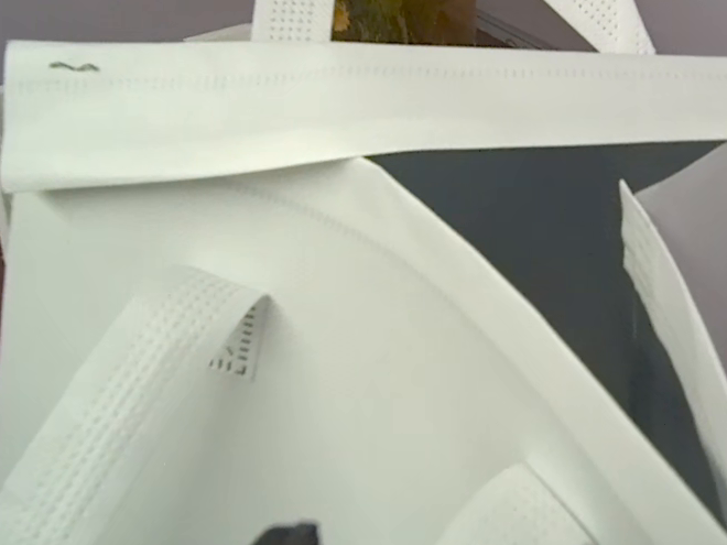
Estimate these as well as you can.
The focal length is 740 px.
From where this photo was taken, how far away is the point at column 50, row 535?
(a) 19.5 cm
(b) 8.8 cm
(c) 13.1 cm
(a) 19.5 cm
From where this photo was taken, how far away is the point at column 139, row 342?
(a) 20.0 cm
(b) 9.2 cm
(a) 20.0 cm
From where this photo was taken, how far away is the point at column 156, row 407?
(a) 38.9 cm
(b) 19.7 cm
(b) 19.7 cm
From where this photo was taken, how far away is the point at column 72, row 66?
(a) 25.8 cm
(b) 36.1 cm
(c) 18.4 cm
(c) 18.4 cm
From where this photo was taken, how far away is the point at column 322, row 1?
(a) 10.7 cm
(b) 20.5 cm
(c) 39.2 cm
(d) 74.7 cm
(b) 20.5 cm
From where this photo was taken, how far away is the point at column 12, row 151?
(a) 12.2 cm
(b) 18.0 cm
(b) 18.0 cm
